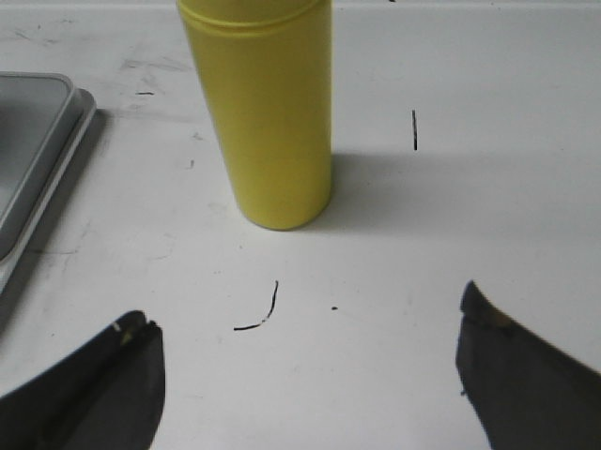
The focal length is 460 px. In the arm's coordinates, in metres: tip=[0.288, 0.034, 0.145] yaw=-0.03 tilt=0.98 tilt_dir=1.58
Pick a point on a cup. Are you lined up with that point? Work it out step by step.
Cup: at (261, 52)
Going straight down, the gripper lands at: (327, 439)
Offset right in the picture: about -0.015 m
Offset up in the picture: about 0.113 m
Picture right, in the arm's axes = (cos(yaw), sin(yaw)) = (cos(-0.03), sin(-0.03)) = (1.000, -0.030)
Picture up, in the arm's axes = (-sin(yaw), cos(yaw)) = (0.030, 1.000)
Move = offset right * picture right + offset up * picture up = -0.015 * (1.000, -0.030) + 0.113 * (0.030, 1.000) = (-0.012, 0.113) m
Goal = tip + move = (0.288, 0.034) + (-0.012, 0.113) = (0.276, 0.147) m
Distance to move = sqrt((-0.012)^2 + 0.113^2) = 0.114 m
Lined up (within 0.02 m)? 0.114 >= 0.02, so no
